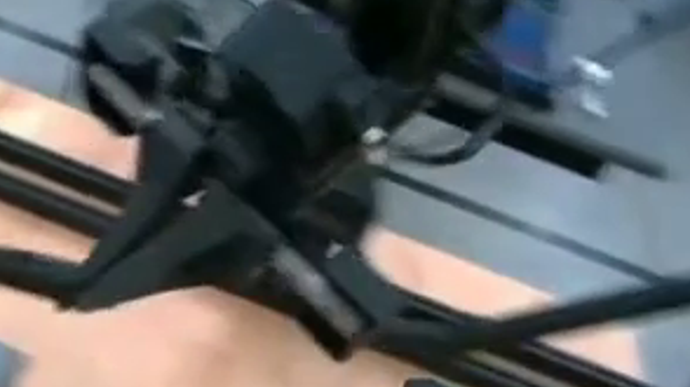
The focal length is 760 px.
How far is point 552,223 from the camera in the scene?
268.5 centimetres

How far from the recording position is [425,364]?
2.242ft

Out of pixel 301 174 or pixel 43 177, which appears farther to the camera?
pixel 43 177

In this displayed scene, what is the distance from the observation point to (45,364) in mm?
534

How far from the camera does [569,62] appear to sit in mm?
1164

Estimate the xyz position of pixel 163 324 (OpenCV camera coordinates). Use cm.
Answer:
(-15.1, 10.8, 60.8)

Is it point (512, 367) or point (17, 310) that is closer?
point (17, 310)

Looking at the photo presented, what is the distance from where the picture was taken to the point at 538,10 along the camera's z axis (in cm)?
118.9

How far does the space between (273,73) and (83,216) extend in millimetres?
430

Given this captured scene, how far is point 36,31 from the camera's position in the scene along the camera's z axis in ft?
8.303

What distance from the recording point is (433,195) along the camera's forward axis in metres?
2.620

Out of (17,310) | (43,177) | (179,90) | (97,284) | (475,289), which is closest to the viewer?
(97,284)

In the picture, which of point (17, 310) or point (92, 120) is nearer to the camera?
point (17, 310)

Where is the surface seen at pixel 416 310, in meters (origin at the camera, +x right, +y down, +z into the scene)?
(0.062, 0.108, 0.710)

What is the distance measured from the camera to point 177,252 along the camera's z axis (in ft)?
0.976

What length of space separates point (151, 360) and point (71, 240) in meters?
0.145

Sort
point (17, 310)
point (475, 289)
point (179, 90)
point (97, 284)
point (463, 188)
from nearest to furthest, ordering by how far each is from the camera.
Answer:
point (97, 284) → point (179, 90) → point (17, 310) → point (475, 289) → point (463, 188)

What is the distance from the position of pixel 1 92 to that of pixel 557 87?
708 millimetres

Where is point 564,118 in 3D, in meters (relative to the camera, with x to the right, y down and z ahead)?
(0.272, -0.092, 1.049)

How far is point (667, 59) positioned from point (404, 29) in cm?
436.5

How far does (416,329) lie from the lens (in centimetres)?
68.2

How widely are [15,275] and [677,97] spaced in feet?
13.287

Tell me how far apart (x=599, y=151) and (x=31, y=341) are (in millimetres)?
758
